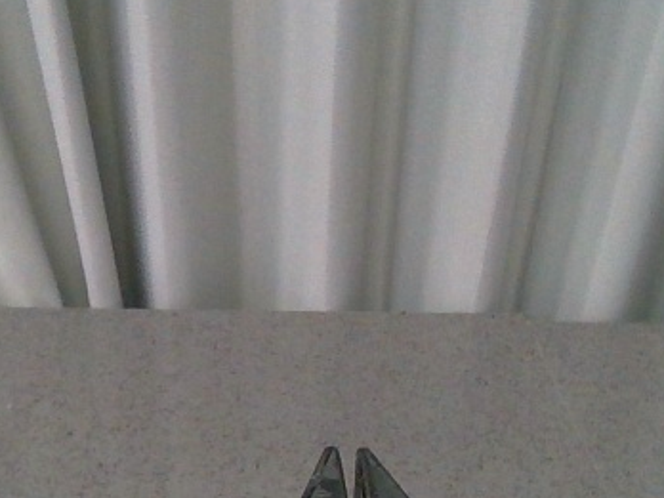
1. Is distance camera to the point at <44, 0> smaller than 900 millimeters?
yes
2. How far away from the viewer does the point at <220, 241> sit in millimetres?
677 millimeters
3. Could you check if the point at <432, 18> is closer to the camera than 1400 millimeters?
yes
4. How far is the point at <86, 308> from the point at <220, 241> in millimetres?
144 millimeters
